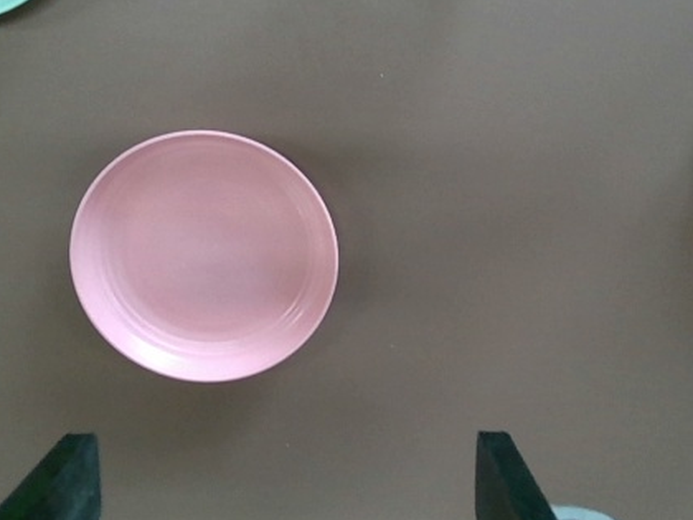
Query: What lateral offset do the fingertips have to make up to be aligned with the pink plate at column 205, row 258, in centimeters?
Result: left: 8.8
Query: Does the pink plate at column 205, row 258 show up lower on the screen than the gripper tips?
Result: no
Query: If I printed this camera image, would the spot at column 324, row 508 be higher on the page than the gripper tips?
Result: no
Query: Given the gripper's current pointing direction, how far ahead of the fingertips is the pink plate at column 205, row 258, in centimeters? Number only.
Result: 33.7
